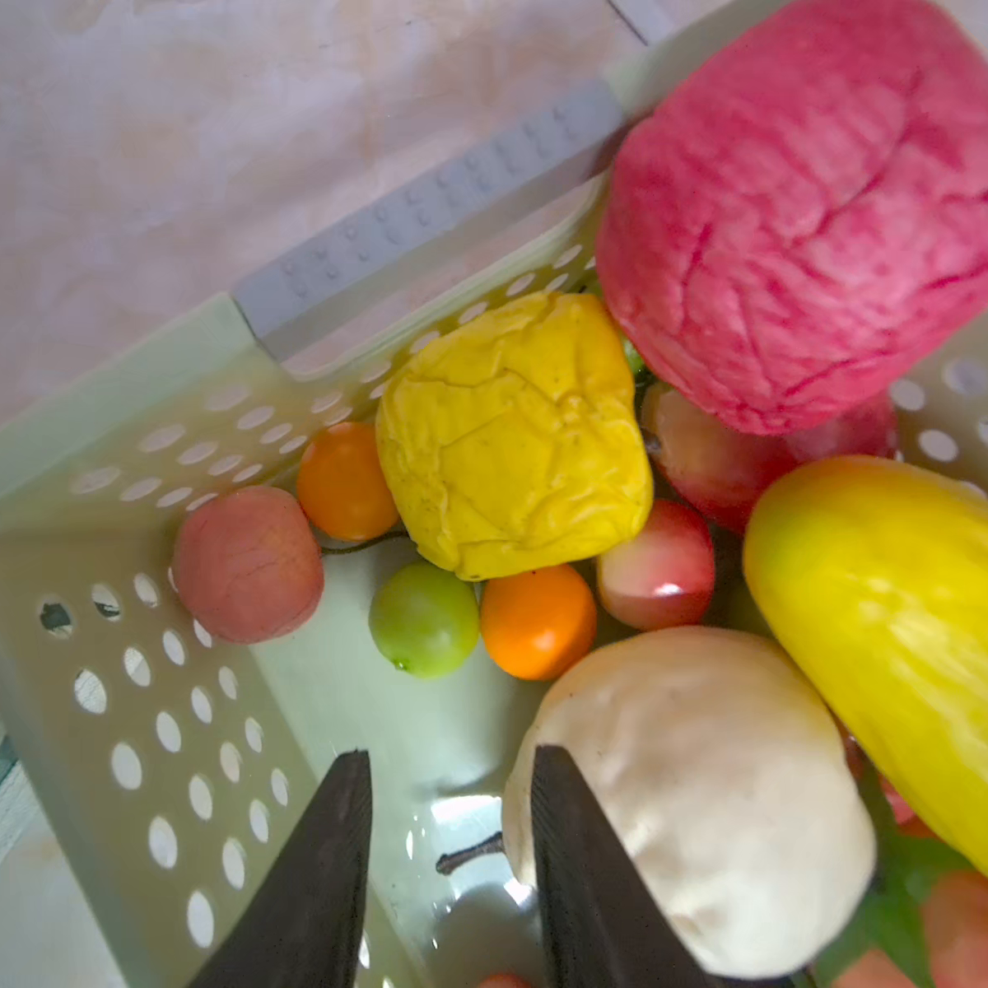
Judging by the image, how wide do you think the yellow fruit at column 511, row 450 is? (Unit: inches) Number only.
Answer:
2.3
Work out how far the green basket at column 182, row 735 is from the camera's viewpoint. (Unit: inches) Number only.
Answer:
4.8
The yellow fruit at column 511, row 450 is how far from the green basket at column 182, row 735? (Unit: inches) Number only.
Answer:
3.7
